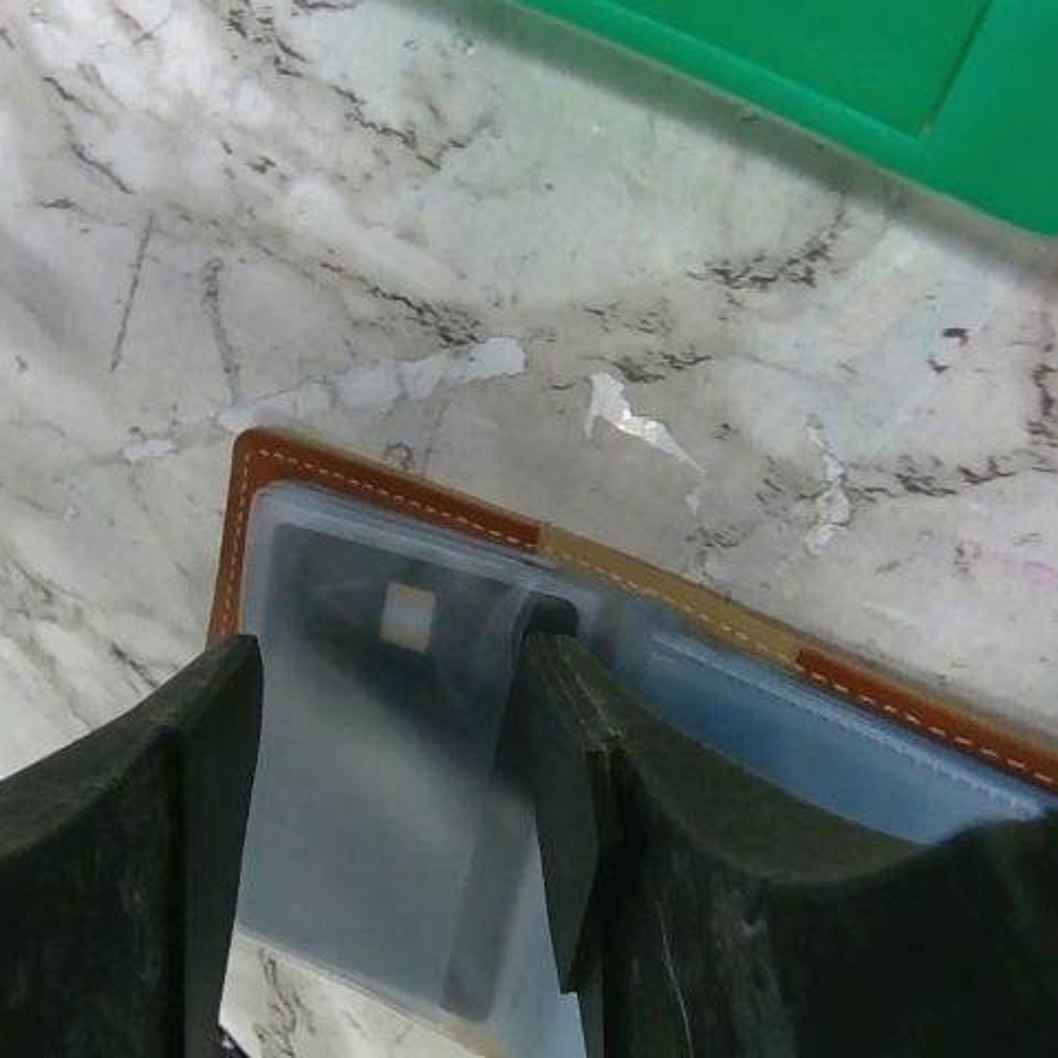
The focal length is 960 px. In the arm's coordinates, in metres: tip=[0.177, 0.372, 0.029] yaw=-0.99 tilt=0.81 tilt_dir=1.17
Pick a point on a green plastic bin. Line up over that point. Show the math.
Green plastic bin: at (999, 98)
Where the gripper would land: (422, 638)
Offset right in the picture ≈ 0.075 m
Offset up in the picture ≈ 0.068 m
Picture right, in the arm's axes = (cos(yaw), sin(yaw)) = (cos(-0.99), sin(-0.99)) = (0.549, -0.836)
Picture up, in the arm's axes = (-sin(yaw), cos(yaw)) = (0.836, 0.549)
Move = offset right · picture right + offset up · picture up = 0.075 · (0.549, -0.836) + 0.068 · (0.836, 0.549) = (0.098, -0.025) m
Goal = tip + move = (0.177, 0.372) + (0.098, -0.025) = (0.275, 0.347) m
Length of the move = √(0.098² + (-0.025)²) = 0.101 m
Lined up already (within 0.02 m)? 0.101 ≥ 0.02, so no
